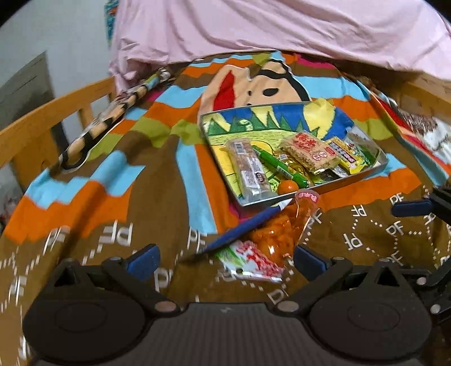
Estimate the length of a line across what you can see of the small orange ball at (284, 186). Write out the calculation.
Real span: about 3.1 cm
Edges: (277, 188), (297, 184)
Span in the image = sqrt((297 - 277)^2 + (188 - 184)^2) = 20 px
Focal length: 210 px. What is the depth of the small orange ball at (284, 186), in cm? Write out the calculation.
Depth = focal length * real span / span in the image = 210 * 3.1 / 20 = 32.5 cm
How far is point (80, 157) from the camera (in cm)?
32.1
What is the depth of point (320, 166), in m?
0.33
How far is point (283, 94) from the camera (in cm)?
49.1
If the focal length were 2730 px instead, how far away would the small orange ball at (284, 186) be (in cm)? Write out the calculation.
Depth = focal length * real span / span in the image = 2730 * 3.1 / 20 = 423.1 cm
